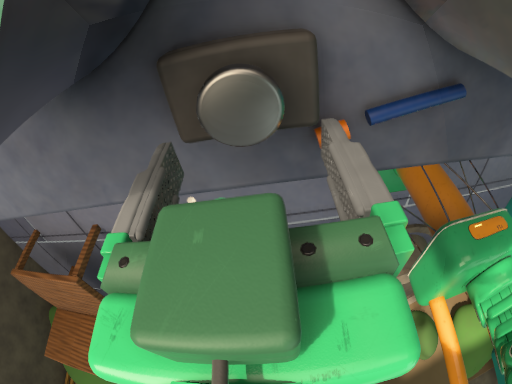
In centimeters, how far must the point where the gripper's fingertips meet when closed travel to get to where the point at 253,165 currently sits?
10.1

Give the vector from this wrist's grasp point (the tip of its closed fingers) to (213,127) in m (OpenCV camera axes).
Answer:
(-0.022, -0.013, -0.003)

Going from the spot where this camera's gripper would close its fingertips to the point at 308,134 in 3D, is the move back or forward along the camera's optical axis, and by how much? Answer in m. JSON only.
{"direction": "forward", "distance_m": 0.076}

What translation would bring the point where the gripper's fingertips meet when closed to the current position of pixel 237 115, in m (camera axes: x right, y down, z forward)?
(-0.006, -0.019, -0.008)

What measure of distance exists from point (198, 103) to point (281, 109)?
0.051 m

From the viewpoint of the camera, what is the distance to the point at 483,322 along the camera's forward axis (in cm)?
37.5

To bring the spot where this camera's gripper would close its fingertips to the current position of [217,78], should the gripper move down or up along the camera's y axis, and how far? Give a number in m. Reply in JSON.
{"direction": "up", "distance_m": 0.037}

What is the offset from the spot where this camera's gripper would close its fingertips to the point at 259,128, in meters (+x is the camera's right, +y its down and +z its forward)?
(0.008, -0.012, -0.001)

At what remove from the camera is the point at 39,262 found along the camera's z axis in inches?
84.22

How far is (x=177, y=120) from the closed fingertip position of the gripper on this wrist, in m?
0.071

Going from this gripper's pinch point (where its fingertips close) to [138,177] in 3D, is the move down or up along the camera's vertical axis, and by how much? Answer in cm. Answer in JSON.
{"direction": "down", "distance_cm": 2.1}

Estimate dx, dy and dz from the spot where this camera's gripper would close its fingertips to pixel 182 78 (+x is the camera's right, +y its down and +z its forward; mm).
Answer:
(-48, -54, 6)

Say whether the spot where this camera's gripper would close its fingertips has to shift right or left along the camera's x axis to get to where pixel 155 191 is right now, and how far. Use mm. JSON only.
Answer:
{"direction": "left", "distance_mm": 45}

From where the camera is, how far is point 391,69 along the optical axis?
182 mm

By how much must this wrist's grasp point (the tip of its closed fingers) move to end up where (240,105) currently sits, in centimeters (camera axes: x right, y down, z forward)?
(-0.4, -2.4, -1.2)

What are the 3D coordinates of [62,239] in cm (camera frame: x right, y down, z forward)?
(-178.7, 43.9, 175.8)

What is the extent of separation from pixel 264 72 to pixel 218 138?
0.052 m

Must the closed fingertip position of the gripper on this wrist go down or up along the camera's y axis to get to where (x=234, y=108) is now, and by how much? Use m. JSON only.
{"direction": "up", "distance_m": 0.022}

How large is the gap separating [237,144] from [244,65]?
5.3 centimetres

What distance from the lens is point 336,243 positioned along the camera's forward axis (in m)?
0.069
